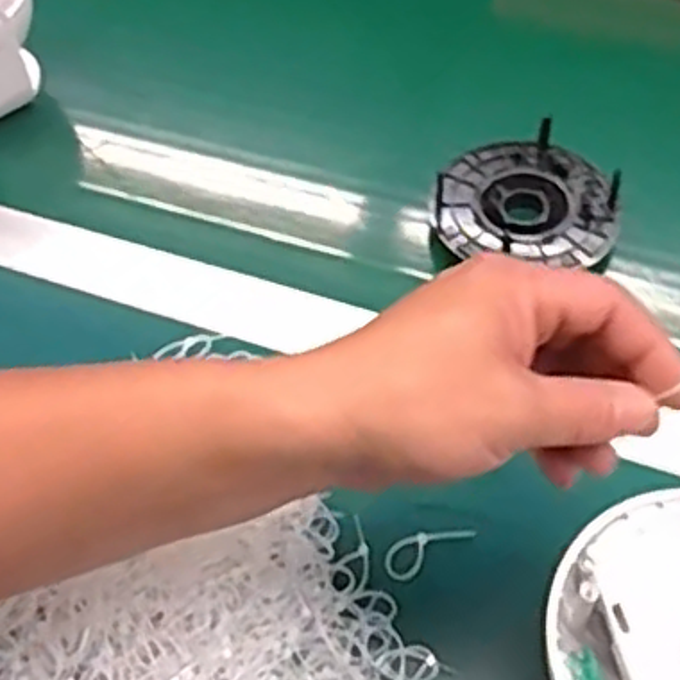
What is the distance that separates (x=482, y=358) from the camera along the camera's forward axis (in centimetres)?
33.2

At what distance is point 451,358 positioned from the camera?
33.1cm

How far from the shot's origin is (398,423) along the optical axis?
0.328 meters

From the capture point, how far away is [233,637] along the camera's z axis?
1.327 feet

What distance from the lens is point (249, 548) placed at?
1.431ft

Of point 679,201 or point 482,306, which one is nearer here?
point 482,306

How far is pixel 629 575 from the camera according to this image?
0.375 m

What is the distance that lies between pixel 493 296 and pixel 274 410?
0.083 meters

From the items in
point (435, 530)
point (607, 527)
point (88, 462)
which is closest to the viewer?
point (88, 462)

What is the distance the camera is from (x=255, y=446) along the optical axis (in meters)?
0.330

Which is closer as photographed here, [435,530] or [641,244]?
[435,530]

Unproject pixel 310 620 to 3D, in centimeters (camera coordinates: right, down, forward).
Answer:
(-1.2, 11.5, 42.0)

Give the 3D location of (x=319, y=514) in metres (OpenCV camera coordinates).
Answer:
(-0.010, 0.078, 0.457)

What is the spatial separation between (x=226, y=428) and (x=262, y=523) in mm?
127

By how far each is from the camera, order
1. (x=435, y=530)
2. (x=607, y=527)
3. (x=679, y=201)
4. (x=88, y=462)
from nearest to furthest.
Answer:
(x=88, y=462)
(x=607, y=527)
(x=435, y=530)
(x=679, y=201)

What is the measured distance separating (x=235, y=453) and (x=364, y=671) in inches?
5.40

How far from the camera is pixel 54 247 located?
656 mm

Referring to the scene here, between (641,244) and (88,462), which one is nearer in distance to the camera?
(88,462)

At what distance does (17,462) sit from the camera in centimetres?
32.6

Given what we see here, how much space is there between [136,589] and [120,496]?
0.098 meters

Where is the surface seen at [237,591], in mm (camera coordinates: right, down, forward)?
(-43, 104, 423)

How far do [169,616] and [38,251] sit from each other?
1.023 ft

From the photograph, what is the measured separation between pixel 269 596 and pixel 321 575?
0.028 meters
